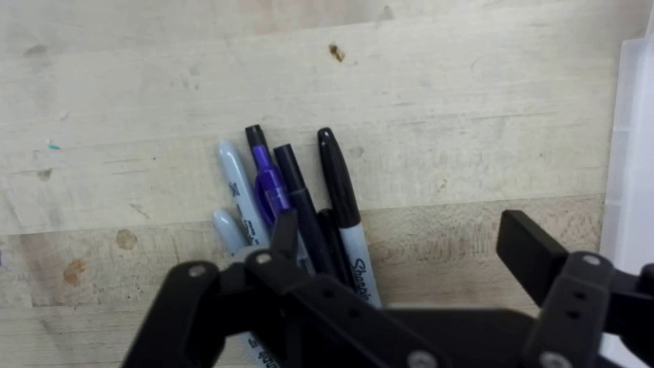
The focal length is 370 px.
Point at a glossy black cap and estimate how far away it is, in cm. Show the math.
Position in the image: (334, 167)
Endpoints: (323, 128), (350, 227)
Span in the image = sqrt((350 - 323)^2 + (227 - 128)^2) = 103 px
Actual span: about 5.1 cm
Distance = focal length * actual span / span in the image = 370 * 5.1 / 103 = 18.3 cm
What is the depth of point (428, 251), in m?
0.202
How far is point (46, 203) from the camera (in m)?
0.208
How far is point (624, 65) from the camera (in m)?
0.174
